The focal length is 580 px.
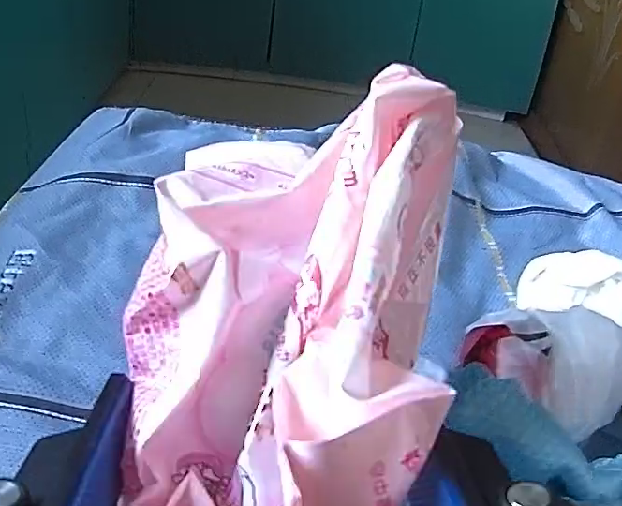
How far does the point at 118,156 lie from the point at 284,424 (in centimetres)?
30.9

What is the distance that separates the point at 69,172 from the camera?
34.0cm

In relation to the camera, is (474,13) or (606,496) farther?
(474,13)

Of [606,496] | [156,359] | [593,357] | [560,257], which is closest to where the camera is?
[156,359]

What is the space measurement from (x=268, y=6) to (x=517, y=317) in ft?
5.016

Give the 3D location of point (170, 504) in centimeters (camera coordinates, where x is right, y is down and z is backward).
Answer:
(-2.4, 4.5, -9.4)

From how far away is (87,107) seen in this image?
131.1 centimetres

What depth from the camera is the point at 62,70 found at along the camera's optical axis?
3.647ft

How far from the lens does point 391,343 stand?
0.096 m

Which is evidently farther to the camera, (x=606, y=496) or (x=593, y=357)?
(x=593, y=357)

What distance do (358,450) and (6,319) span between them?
22.5 centimetres

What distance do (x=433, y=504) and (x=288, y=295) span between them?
0.147 ft

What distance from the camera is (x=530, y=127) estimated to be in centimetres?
172.1

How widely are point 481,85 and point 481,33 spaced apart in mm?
175

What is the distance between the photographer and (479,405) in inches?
6.45

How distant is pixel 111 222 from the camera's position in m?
0.313

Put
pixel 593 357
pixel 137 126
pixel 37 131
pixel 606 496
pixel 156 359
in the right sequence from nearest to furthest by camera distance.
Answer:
1. pixel 156 359
2. pixel 606 496
3. pixel 593 357
4. pixel 137 126
5. pixel 37 131

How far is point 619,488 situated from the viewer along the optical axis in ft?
0.539

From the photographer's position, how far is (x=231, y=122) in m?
1.473

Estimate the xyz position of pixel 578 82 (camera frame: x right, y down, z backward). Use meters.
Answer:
(0.760, -0.470, -1.447)

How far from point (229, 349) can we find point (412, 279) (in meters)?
0.035

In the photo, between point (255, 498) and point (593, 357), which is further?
point (593, 357)

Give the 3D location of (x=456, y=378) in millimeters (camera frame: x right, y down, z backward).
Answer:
(45, 38, -171)
